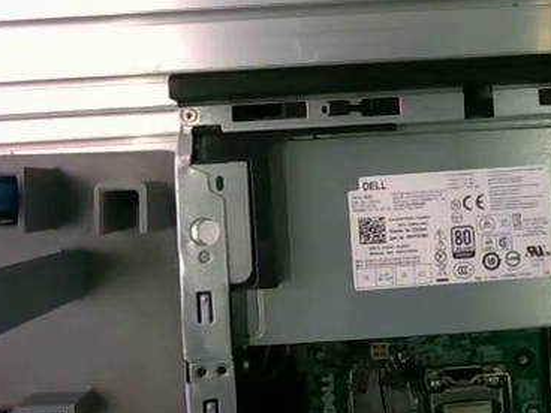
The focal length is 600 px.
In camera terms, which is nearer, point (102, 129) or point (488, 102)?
point (488, 102)

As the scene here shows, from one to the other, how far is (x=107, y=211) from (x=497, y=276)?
22.6cm

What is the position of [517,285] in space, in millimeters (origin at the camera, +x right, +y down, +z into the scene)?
(91, 30, 217)

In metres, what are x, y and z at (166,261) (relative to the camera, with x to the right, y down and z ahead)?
(-0.067, 0.034, 0.387)

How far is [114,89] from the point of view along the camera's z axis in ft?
1.282

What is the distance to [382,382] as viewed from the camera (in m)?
0.363

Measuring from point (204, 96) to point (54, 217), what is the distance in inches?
8.19

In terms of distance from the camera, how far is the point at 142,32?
0.387 m

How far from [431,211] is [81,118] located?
0.852ft

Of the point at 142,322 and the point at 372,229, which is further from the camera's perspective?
the point at 142,322

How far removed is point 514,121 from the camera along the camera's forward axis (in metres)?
0.215

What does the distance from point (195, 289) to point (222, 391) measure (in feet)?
0.121

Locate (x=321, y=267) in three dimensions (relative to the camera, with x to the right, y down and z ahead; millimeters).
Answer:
(17, 22, 224)

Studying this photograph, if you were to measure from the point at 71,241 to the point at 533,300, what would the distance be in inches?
11.19

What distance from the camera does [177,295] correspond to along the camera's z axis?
387 millimetres

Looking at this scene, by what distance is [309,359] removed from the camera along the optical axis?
36.8 centimetres

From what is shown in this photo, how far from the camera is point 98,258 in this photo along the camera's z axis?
0.390 meters

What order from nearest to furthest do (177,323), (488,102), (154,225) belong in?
(488,102) → (154,225) → (177,323)

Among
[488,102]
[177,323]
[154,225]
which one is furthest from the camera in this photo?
[177,323]

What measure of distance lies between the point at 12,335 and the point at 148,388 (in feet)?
0.298

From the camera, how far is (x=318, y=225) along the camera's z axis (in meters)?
0.223

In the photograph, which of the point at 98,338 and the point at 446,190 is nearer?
the point at 446,190

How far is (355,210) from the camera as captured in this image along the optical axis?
0.726 ft
